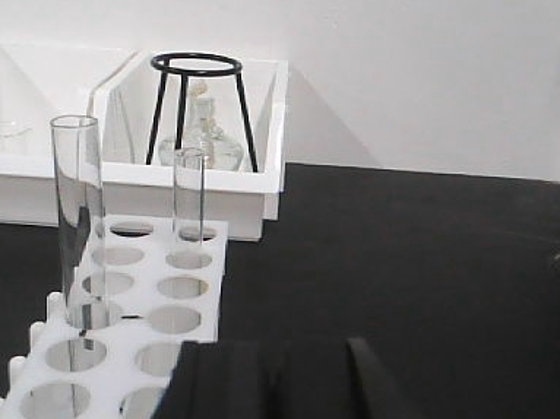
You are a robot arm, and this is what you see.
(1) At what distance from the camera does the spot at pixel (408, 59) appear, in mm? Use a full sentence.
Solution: The spot at pixel (408, 59) sits 755 mm from the camera.
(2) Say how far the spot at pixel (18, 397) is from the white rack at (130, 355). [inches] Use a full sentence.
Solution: The segment joining the spot at pixel (18, 397) and the white rack at (130, 355) has a length of 1.7 in.
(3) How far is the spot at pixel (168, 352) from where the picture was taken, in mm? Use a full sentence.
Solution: Measured from the camera, the spot at pixel (168, 352) is 289 mm away.
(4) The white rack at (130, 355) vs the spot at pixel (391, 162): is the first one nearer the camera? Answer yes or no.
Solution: Yes
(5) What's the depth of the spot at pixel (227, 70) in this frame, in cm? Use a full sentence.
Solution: From where the picture was taken, the spot at pixel (227, 70) is about 61.9 cm away.
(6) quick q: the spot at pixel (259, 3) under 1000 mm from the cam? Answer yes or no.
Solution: Yes
